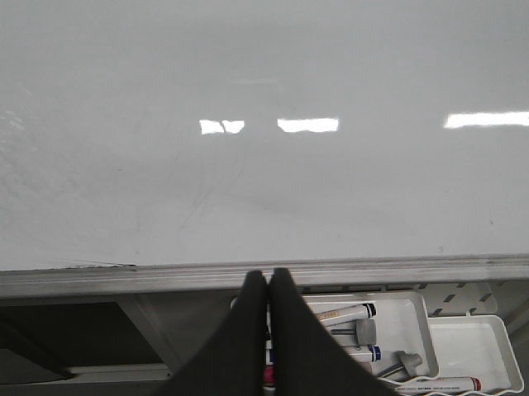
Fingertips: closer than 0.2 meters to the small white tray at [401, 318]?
no

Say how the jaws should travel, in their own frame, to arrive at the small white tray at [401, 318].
0.141 meters right, 0.201 meters down, 0.246 meters forward

